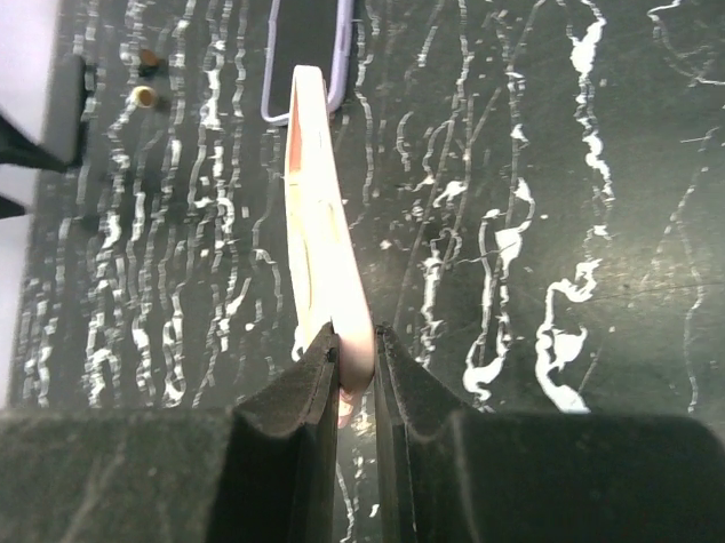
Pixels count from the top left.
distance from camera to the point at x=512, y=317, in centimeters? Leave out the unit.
24.0

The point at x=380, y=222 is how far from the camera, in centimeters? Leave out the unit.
29.6

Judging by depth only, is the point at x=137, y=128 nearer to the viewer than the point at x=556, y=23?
No.

